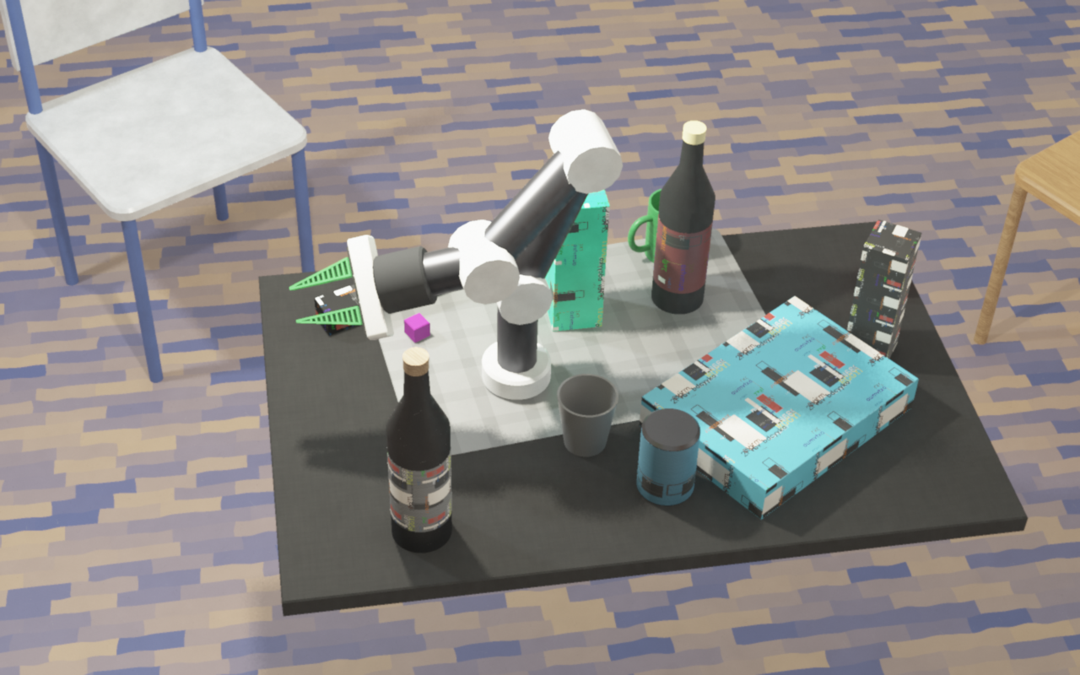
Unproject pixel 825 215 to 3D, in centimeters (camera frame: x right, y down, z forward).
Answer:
(66.9, -28.5, 404.8)

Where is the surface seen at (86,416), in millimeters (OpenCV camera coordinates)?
(-922, 160, 3516)

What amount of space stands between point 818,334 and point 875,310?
0.277ft

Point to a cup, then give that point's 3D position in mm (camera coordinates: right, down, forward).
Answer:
(586, 413), at (62, 100, 2290)

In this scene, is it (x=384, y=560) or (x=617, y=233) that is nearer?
(x=384, y=560)

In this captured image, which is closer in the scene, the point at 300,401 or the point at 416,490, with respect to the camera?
the point at 416,490

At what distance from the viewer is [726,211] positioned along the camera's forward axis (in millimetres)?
4051

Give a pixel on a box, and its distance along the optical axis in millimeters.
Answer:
[784, 403], 2269 millimeters

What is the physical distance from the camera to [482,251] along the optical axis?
6.885ft

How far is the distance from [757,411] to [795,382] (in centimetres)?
7.8

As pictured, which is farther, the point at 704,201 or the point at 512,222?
the point at 704,201

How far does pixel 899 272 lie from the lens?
2.282m

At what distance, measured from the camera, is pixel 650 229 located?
2525mm

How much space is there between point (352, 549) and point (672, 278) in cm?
61.4

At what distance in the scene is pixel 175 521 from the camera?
3317mm

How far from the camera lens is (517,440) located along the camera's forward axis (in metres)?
2.285

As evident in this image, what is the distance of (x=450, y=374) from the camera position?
7.788 feet

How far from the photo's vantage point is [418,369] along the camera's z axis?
1959 millimetres

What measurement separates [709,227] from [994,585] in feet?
4.039
